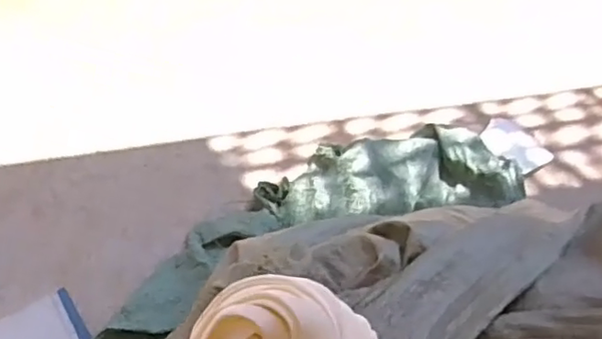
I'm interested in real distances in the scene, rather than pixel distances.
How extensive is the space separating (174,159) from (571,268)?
2.287 ft

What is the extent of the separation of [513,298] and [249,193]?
0.525 meters

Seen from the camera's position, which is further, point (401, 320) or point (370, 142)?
point (370, 142)

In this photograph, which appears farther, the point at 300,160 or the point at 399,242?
the point at 300,160

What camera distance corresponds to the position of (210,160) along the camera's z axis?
124.2 cm

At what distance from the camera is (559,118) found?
1.615 meters

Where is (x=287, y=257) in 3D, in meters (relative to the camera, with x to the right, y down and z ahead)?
(-0.019, 0.119, 0.827)

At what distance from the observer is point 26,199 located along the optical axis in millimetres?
1056

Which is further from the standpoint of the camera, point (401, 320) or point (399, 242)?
point (399, 242)

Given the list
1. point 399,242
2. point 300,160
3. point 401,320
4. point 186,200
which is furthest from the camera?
point 300,160

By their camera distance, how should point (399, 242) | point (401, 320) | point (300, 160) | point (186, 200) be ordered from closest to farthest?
1. point (401, 320)
2. point (399, 242)
3. point (186, 200)
4. point (300, 160)

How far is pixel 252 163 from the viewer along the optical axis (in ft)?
4.174

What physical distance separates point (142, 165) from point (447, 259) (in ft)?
1.937

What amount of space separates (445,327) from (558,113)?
977 mm

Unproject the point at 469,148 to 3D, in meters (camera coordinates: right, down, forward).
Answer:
(0.331, -0.035, 1.365)

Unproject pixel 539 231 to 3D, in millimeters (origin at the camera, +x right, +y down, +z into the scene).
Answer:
(327, 92, 950)

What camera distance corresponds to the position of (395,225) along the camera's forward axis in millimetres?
941

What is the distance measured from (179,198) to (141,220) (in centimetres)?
8.8

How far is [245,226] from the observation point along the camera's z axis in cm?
112.4

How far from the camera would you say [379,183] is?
1263 mm

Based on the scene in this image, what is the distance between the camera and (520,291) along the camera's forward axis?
854 mm

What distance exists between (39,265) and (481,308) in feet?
2.212

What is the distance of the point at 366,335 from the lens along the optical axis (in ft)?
0.777
